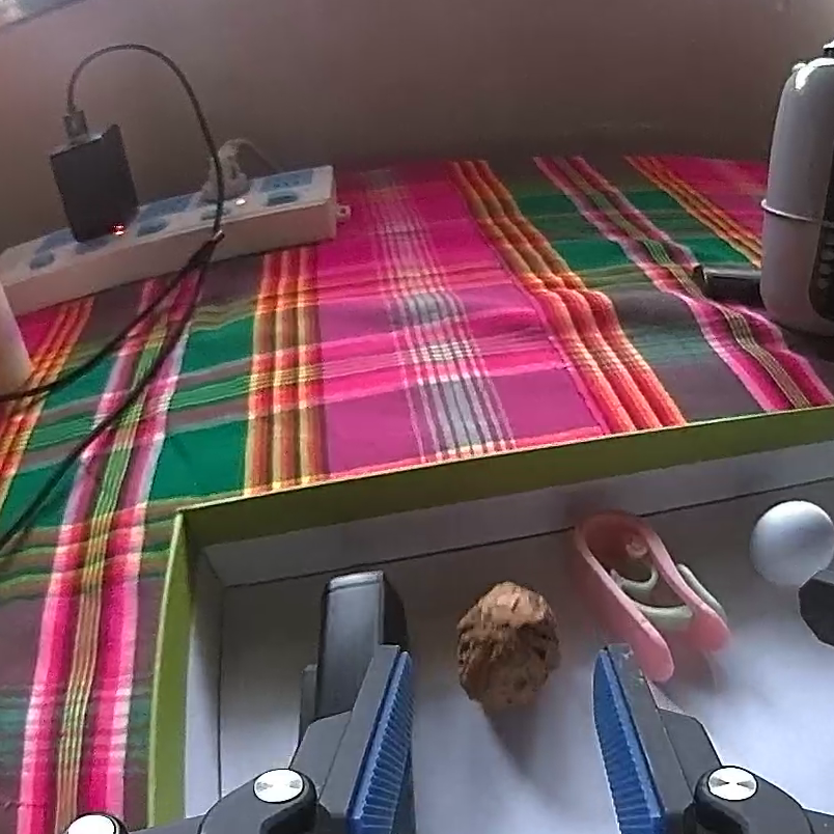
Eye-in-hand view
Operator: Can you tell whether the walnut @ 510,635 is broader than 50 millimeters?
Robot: No
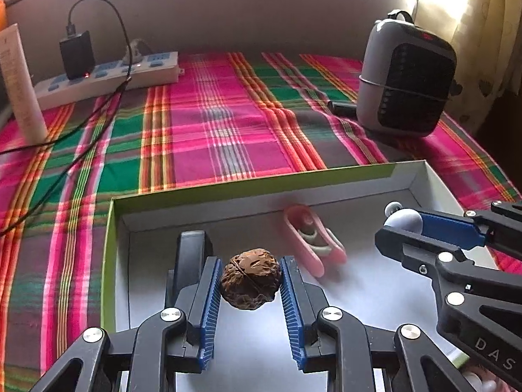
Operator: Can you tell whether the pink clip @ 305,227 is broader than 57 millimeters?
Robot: No
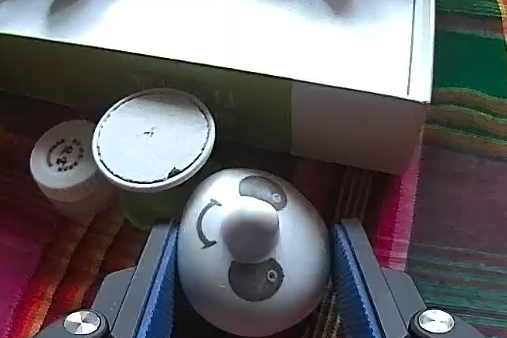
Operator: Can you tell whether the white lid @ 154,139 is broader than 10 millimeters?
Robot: Yes
